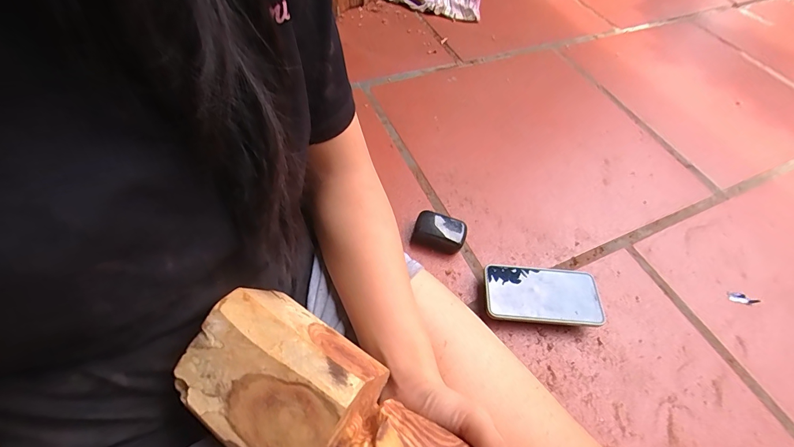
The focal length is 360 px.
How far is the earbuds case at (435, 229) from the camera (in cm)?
53.6
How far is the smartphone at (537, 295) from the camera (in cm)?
49.0
